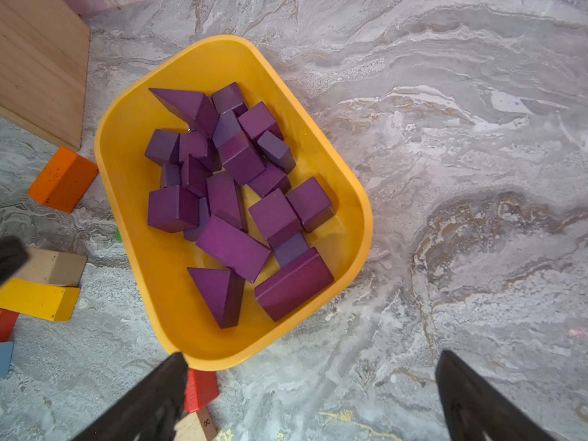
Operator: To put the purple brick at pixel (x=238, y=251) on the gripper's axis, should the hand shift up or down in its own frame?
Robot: Down.
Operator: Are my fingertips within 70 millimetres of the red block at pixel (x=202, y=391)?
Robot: No.
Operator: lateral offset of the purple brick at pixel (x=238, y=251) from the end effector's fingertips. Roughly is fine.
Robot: Left: 59 millimetres.
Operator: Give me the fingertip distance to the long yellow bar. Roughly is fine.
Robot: 310 millimetres.
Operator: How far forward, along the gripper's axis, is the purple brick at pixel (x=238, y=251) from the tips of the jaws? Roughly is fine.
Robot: 116 millimetres.
